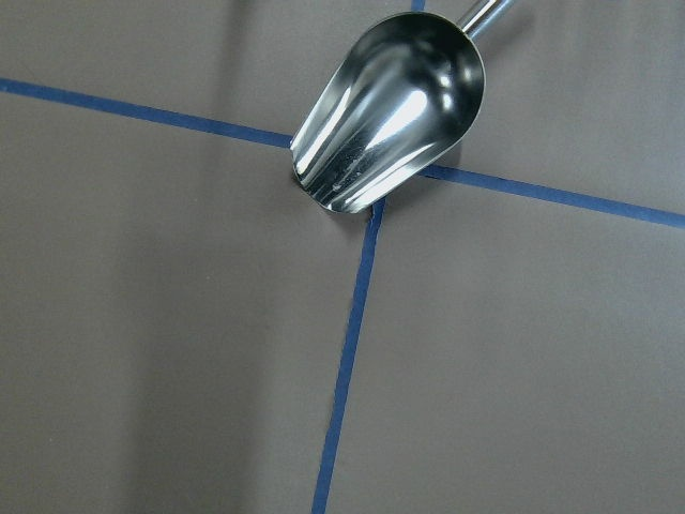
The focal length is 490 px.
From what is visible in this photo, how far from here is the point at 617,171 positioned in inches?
14.90

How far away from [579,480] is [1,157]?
493mm

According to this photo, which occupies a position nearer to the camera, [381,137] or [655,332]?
[381,137]

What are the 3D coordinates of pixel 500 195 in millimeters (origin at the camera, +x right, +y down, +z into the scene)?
(119, -45, 375)

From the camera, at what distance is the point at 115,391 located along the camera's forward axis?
362mm

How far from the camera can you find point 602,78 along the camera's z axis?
0.379 m

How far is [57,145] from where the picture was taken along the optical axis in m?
0.363

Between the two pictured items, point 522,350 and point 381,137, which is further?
point 522,350

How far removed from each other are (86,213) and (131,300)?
0.235ft

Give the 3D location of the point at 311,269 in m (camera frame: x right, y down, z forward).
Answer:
(-0.024, 0.010, 0.369)

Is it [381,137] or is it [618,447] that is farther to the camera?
[618,447]

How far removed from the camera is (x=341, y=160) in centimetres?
35.5

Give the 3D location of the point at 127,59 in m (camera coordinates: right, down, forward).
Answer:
(-0.160, -0.145, 0.366)

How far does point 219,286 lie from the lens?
14.42 inches

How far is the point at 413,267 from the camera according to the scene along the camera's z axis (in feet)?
1.220

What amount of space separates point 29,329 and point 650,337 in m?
0.464

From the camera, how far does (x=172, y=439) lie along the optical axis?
0.363 metres

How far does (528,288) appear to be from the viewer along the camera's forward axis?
37.5cm

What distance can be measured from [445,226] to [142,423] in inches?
10.51

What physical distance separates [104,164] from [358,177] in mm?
187

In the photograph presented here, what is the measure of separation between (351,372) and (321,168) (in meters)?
0.152
